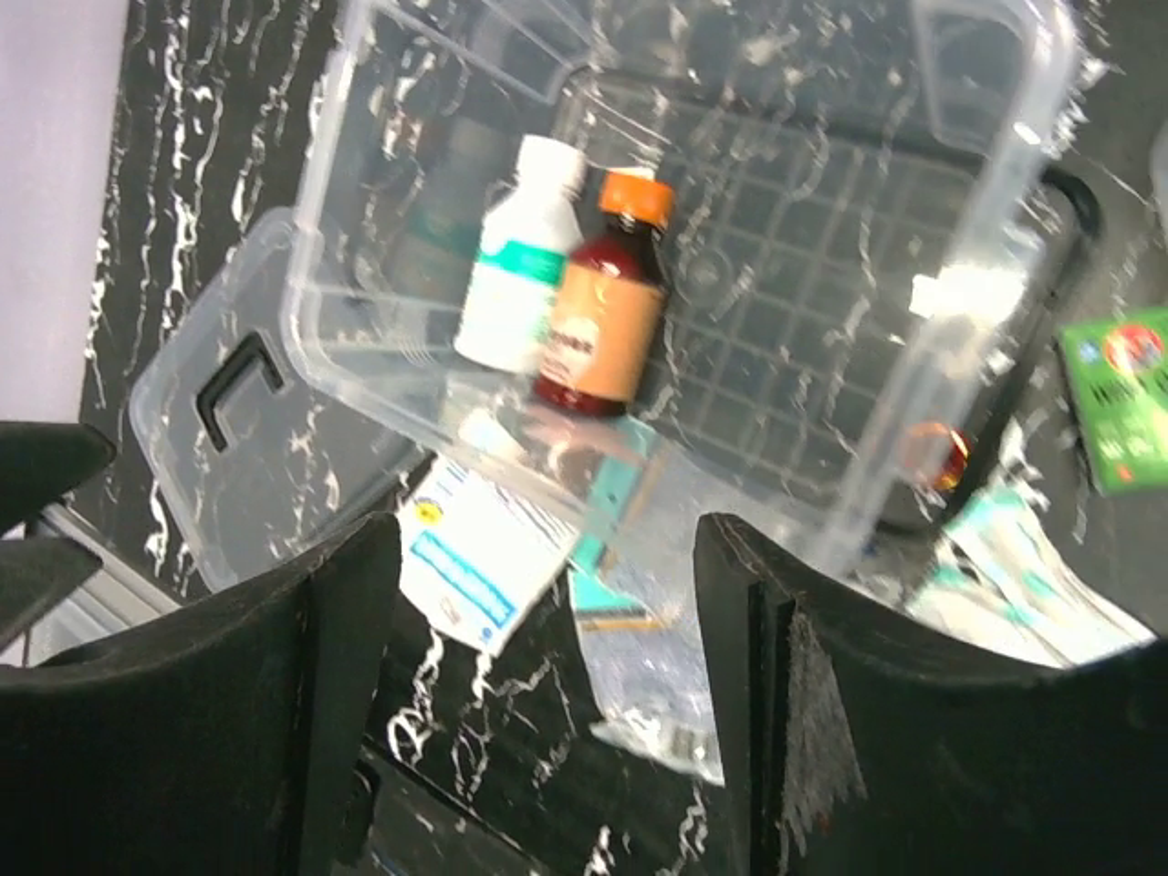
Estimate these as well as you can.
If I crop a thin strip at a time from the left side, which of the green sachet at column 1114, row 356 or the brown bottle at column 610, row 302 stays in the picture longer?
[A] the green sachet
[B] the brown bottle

[A]

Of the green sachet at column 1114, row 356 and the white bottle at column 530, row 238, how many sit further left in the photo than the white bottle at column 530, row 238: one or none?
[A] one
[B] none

[B]

